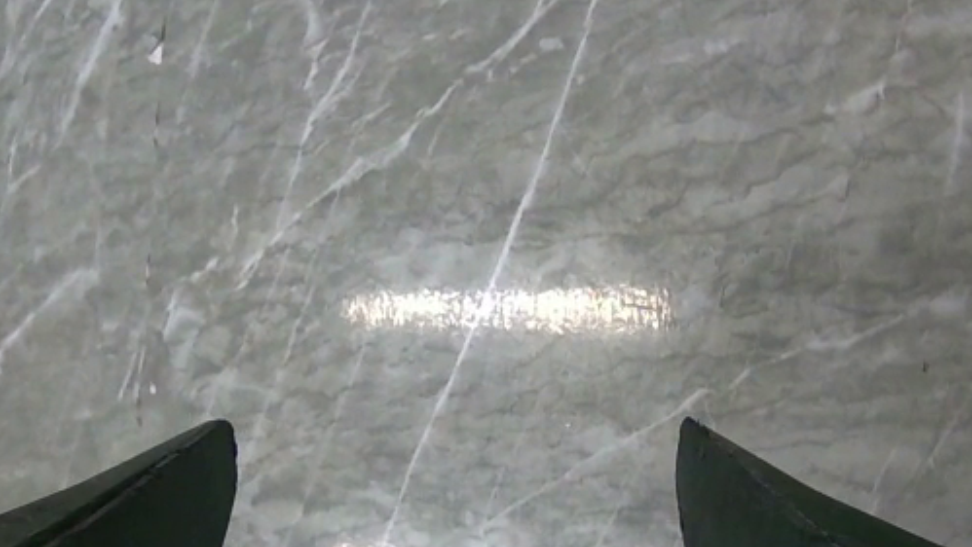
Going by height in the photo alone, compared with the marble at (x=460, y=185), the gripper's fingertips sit lower.
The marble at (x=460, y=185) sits 0.16 m from the gripper's fingertips.
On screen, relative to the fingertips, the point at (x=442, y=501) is lower.
